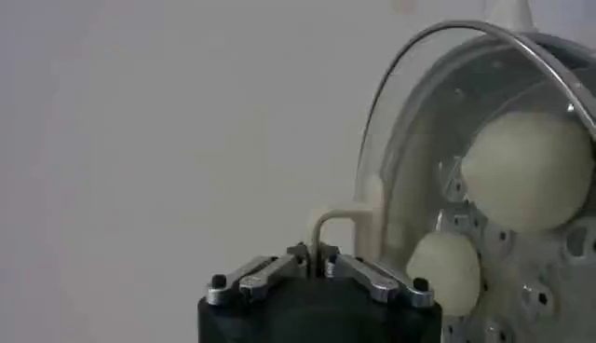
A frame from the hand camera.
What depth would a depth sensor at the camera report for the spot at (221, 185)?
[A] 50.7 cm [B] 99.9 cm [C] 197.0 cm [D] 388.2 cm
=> A
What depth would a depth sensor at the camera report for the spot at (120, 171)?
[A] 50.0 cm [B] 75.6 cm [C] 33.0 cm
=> A
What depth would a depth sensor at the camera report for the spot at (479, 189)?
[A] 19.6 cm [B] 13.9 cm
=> A
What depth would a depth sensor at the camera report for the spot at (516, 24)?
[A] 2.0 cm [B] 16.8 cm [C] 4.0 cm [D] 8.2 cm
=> B
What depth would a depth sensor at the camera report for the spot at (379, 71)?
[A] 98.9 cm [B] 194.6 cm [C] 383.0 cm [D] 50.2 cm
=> D
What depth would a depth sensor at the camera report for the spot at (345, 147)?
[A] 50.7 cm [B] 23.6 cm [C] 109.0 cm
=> A
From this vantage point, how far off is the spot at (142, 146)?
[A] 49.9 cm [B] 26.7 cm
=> A
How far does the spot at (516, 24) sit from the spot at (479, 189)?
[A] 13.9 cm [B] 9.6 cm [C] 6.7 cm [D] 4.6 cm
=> B
